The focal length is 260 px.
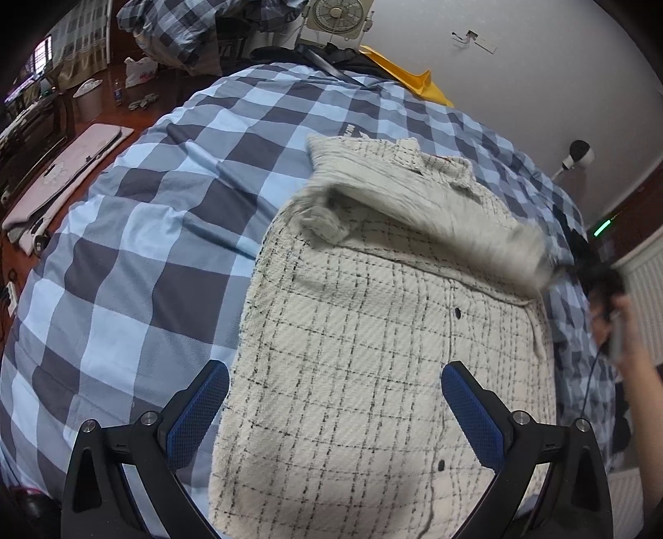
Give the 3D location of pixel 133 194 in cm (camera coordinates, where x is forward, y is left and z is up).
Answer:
(25.2, 28.0, 12.8)

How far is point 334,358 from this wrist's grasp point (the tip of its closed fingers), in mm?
120

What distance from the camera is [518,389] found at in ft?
0.953

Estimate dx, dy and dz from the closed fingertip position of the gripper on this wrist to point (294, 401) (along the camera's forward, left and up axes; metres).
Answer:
(0.087, 0.039, -0.071)

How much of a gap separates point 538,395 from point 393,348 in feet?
0.968

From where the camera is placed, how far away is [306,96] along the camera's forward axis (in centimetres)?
47.6

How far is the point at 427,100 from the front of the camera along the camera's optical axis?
640mm

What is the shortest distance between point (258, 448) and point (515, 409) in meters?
0.346

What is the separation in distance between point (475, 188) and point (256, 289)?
0.491m

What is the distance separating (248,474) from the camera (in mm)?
175

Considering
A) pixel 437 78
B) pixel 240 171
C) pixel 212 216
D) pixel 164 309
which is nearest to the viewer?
pixel 164 309

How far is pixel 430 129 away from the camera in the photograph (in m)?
0.561

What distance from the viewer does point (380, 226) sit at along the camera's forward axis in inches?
12.82

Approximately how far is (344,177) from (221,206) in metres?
0.163

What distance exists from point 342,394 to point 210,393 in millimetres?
167

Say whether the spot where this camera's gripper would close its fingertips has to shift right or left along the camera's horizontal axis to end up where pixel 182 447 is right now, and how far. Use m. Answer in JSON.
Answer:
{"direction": "left", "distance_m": 0.051}

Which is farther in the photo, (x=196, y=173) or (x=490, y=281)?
(x=490, y=281)

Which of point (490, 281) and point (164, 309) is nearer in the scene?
point (164, 309)

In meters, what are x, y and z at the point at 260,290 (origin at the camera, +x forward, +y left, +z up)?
(0.244, 0.075, -0.003)

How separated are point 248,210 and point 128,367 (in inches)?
8.97

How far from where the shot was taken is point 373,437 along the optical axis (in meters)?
0.223

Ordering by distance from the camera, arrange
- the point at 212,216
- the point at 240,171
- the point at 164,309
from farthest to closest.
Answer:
1. the point at 240,171
2. the point at 212,216
3. the point at 164,309

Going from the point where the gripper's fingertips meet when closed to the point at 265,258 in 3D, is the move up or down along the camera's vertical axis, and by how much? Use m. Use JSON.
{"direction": "up", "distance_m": 0.065}

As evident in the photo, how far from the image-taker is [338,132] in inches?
17.14

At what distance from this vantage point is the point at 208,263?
25.2cm

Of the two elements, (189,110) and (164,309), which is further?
(189,110)

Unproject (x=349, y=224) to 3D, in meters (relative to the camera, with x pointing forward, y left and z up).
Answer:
(0.306, -0.015, 0.076)
